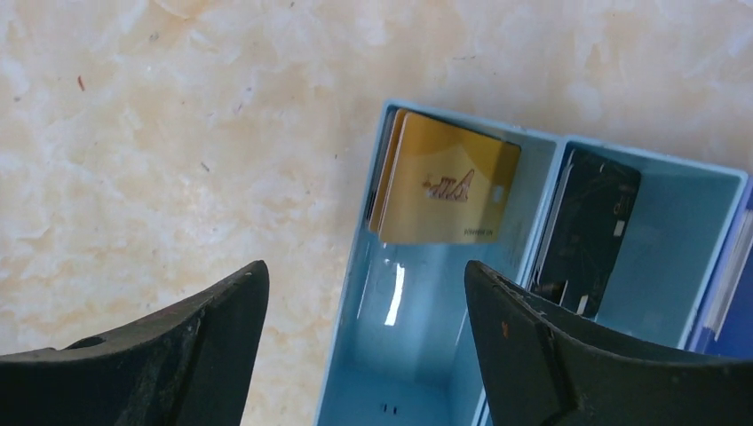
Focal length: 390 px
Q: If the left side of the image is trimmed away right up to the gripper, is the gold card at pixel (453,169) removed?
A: no
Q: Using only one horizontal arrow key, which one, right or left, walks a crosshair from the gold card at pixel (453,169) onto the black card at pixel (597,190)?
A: right
